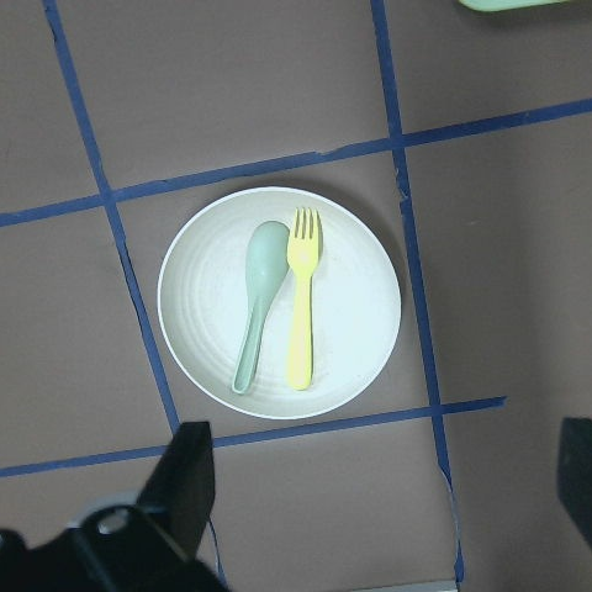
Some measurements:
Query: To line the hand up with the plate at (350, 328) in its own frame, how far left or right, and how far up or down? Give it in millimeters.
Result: left by 12 millimeters, down by 60 millimeters
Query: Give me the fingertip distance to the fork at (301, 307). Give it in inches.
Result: approx. 12.8 inches
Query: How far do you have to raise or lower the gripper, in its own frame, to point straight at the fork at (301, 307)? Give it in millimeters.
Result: down by 39 millimeters
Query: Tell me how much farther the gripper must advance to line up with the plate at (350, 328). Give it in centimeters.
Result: approx. 32.9 centimeters
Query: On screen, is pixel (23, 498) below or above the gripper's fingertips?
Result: below
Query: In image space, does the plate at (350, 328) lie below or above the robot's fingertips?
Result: above
